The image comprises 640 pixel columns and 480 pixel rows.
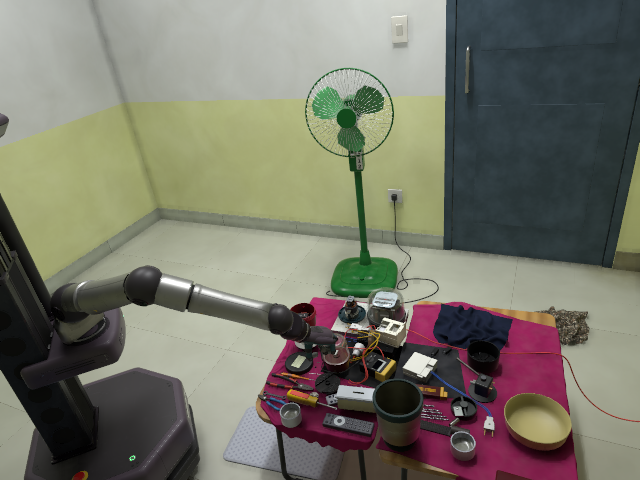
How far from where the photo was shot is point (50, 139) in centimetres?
277.4

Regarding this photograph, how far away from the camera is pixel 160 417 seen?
158.9 centimetres

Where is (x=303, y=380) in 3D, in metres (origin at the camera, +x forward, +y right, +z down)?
(1.510, -0.053, 0.453)

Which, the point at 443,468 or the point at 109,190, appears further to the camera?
the point at 109,190

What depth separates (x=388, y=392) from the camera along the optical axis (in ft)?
4.133

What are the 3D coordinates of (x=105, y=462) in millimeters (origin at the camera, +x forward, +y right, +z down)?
(1458, -668, 693)

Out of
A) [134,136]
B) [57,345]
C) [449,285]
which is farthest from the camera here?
[134,136]

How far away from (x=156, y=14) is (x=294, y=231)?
5.120 feet

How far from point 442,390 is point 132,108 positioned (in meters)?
2.827

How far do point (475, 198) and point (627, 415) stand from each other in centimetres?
124.1

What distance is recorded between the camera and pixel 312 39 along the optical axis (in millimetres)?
2475

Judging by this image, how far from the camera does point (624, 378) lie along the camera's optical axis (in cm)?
181.1

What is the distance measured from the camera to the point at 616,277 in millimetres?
2355

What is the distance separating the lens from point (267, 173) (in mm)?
3030

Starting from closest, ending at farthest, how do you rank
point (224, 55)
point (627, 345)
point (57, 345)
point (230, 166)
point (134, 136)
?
point (57, 345) < point (627, 345) < point (224, 55) < point (230, 166) < point (134, 136)

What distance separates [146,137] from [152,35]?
0.715 meters

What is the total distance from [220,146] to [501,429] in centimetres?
242.7

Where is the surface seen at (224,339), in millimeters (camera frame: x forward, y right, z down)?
(2300, -469, 489)

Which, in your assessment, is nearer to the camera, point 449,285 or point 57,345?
point 57,345

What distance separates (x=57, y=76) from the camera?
2.772 meters

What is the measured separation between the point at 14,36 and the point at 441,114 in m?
2.321

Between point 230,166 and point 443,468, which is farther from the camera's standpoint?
point 230,166

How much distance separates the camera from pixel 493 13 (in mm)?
2080
